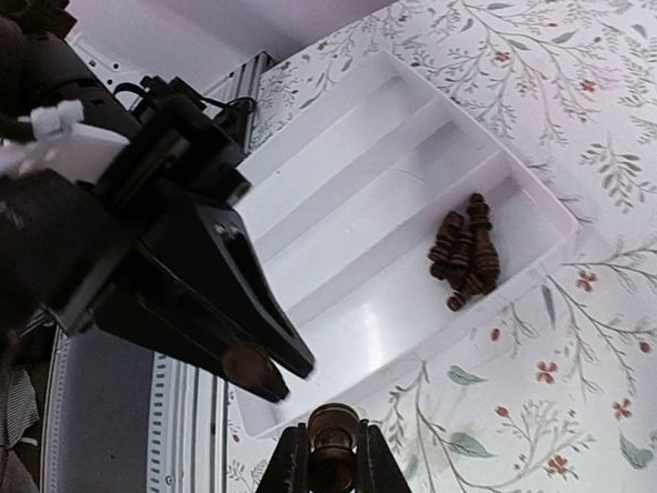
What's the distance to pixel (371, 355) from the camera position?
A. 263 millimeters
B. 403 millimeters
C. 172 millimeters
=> A. 263 millimeters
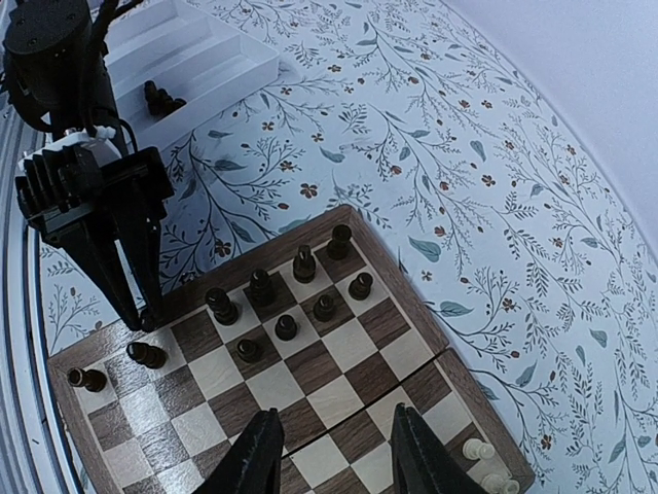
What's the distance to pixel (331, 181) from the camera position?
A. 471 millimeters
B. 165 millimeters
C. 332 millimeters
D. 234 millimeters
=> C. 332 millimeters
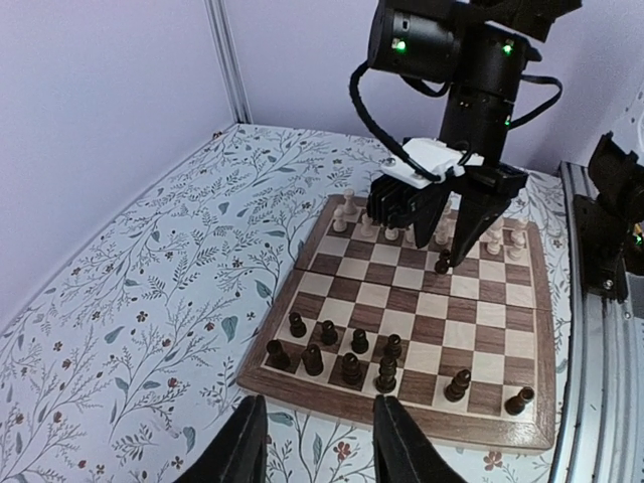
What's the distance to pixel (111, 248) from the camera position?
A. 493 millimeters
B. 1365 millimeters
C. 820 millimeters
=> A. 493 millimeters
